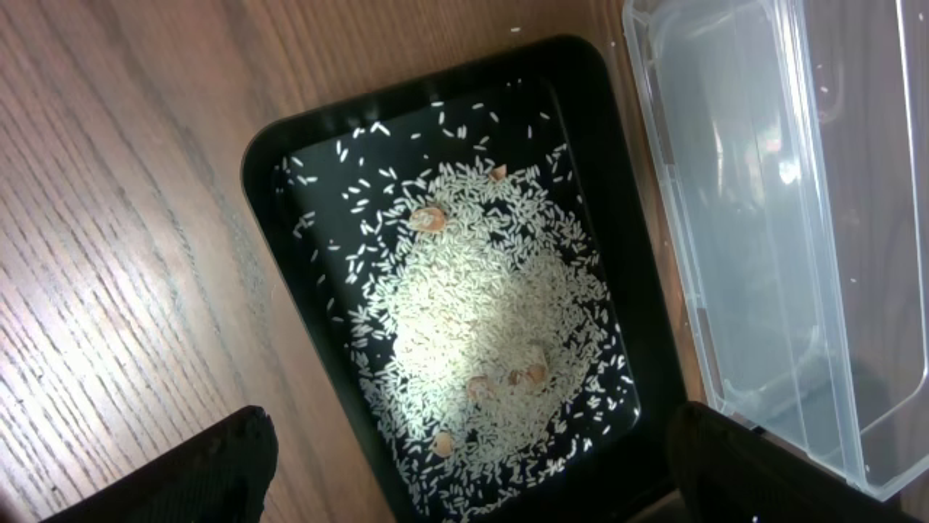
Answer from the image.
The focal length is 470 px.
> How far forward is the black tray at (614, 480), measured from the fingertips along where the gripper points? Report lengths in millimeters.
In the gripper's forward direction, the gap from the tips to the black tray at (614, 480) measures 154 millimeters.
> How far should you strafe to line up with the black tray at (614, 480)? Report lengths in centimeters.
The sideways correction needed to align the end effector with the black tray at (614, 480) is 10.1 centimeters to the right.
